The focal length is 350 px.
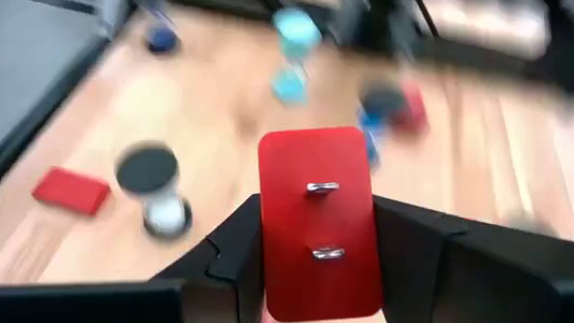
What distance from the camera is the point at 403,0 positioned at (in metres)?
0.46

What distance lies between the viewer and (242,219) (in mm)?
86

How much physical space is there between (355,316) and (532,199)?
421 millimetres

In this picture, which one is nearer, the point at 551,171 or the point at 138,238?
the point at 138,238

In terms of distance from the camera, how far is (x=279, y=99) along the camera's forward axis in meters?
0.45

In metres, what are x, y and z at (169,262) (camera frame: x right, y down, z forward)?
(-0.111, 0.095, 0.330)

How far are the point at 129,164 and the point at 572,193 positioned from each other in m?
0.49

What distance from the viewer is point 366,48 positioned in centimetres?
51.9

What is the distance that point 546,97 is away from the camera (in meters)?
0.51

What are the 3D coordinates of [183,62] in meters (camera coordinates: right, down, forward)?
(-0.142, -0.135, 0.474)

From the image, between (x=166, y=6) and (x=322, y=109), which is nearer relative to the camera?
(x=322, y=109)

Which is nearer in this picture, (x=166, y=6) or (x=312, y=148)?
(x=312, y=148)

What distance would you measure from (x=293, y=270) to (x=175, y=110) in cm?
38.1

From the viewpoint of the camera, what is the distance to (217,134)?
415 millimetres

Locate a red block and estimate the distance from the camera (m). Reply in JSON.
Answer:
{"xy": [318, 229], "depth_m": 0.086}

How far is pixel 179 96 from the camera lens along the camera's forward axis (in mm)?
441

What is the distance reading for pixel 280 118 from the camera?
1.432ft

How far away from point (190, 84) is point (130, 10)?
0.580ft
